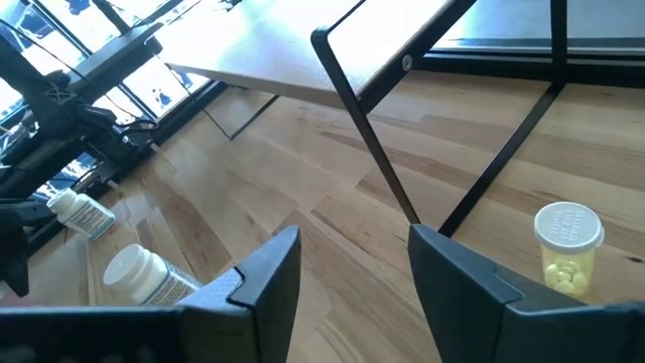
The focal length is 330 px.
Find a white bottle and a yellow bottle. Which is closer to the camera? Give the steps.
White bottle: at (86, 217), depth ≈ 50.3 cm
Yellow bottle: at (567, 225), depth ≈ 16.0 cm
Compare the depths: 16.0 < 50.3
Closer to the camera: yellow bottle
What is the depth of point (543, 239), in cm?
16.1
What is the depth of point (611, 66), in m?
0.270
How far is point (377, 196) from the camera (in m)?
0.315
